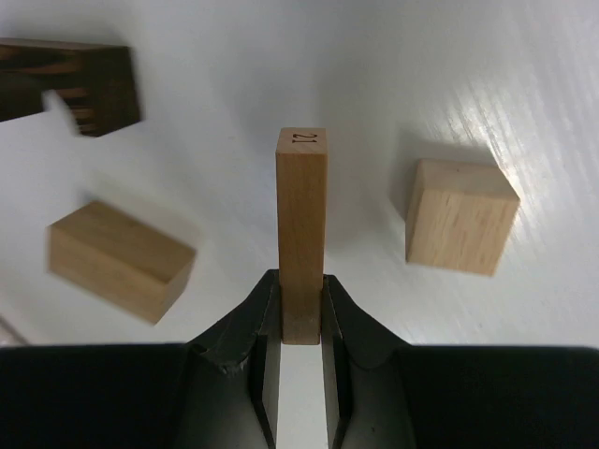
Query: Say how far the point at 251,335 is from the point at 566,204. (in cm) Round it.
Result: 12
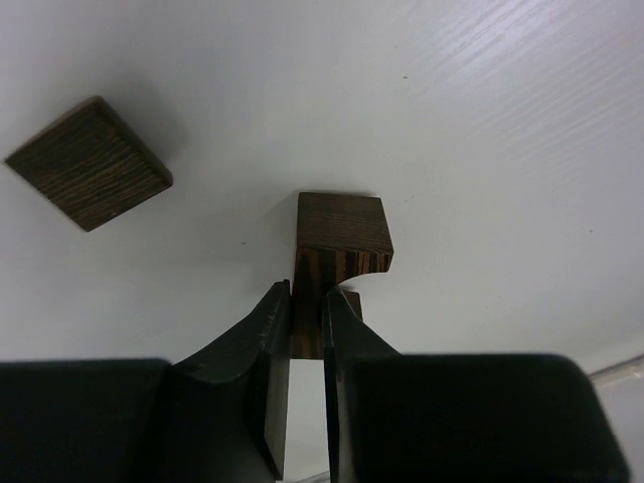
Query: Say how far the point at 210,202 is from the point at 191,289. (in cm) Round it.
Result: 5
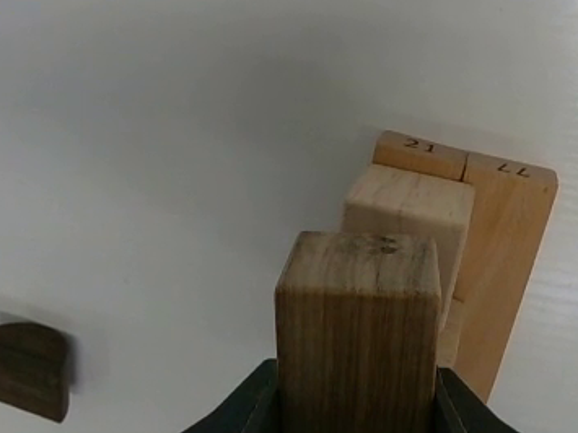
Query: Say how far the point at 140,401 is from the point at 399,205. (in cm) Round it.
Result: 16
